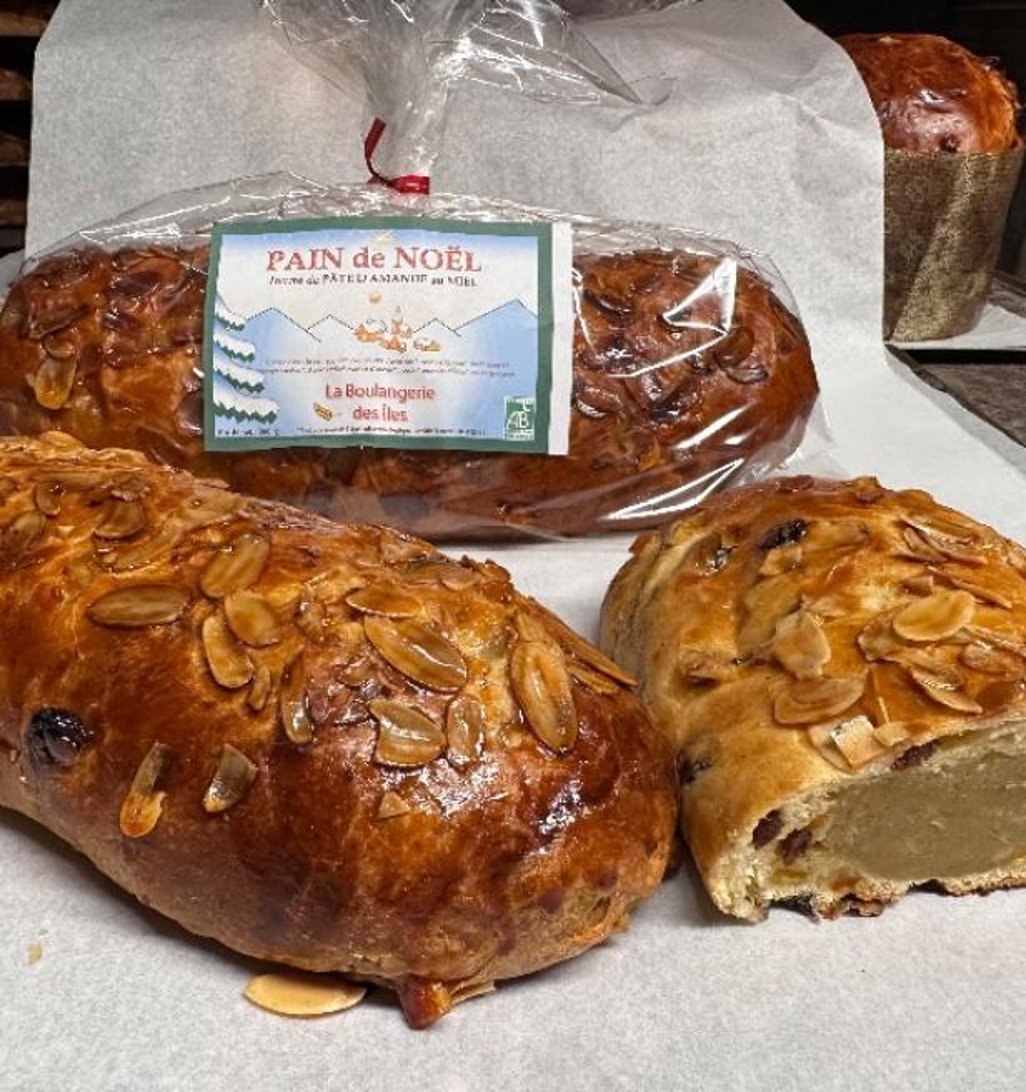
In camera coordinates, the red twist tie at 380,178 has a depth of 51.1 centimetres.
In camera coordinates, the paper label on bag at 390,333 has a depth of 45.2 centimetres.
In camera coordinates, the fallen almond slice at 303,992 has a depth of 34.1 centimetres.
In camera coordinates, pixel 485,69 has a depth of 54.0 centimetres.
